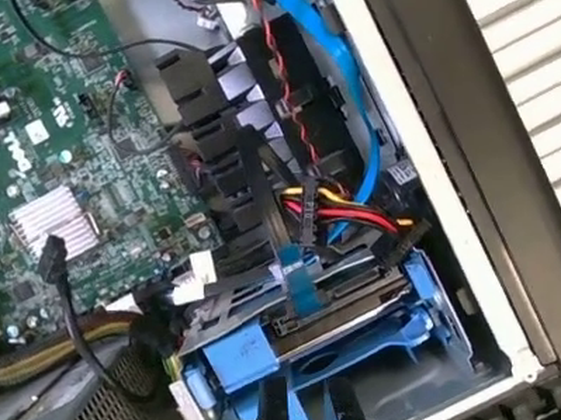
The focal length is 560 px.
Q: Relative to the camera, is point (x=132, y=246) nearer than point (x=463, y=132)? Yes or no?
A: no
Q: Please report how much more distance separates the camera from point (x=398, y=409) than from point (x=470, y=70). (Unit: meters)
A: 0.037 m
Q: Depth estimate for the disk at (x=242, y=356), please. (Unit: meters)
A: 0.233 m
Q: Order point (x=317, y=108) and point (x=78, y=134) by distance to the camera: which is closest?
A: point (x=317, y=108)
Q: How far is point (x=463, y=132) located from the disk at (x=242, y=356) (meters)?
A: 0.127 m
